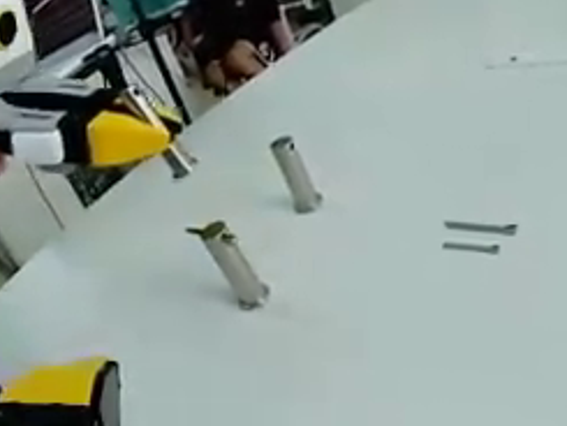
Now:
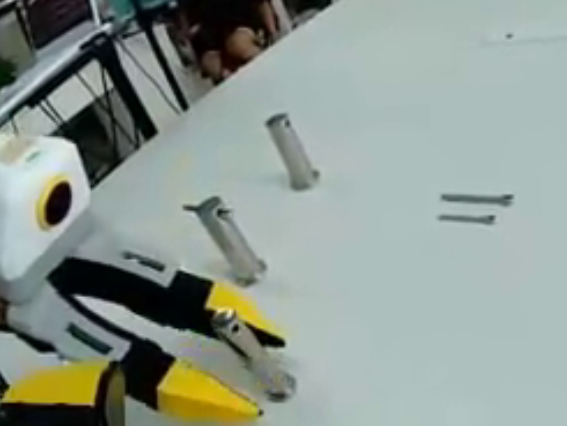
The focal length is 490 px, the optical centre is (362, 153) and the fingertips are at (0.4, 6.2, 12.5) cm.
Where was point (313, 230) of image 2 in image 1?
[317, 253]
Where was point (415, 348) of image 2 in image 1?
[417, 375]
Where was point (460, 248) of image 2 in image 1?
[464, 275]
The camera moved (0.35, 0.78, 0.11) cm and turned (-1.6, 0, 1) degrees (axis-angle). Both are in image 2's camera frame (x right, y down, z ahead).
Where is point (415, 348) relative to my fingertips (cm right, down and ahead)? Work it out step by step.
In image 1: (417, 375)
Lens distortion: too large to triangulate
Depth by eye: about 23.7 cm
Right of the camera: about 2.7 cm
Down from the camera: about 10.0 cm
From the fingertips = (right, down, depth) - fingertips = (2.7, 10.0, 23.7) - (0.4, 6.2, 12.5) = (2.3, 3.8, 11.2) cm
Would the fingertips close on that exact spot? no
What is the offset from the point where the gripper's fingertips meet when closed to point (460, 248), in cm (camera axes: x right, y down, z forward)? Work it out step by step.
In image 1: (464, 275)
Lens distortion: too large to triangulate
Depth by eye: about 28.9 cm
Right of the camera: about 5.9 cm
Down from the camera: about 5.8 cm
From the fingertips = (right, down, depth) - fingertips = (5.9, 5.8, 28.9) - (0.4, 6.2, 12.5) = (5.5, -0.4, 16.4) cm
Would the fingertips close on that exact spot? no
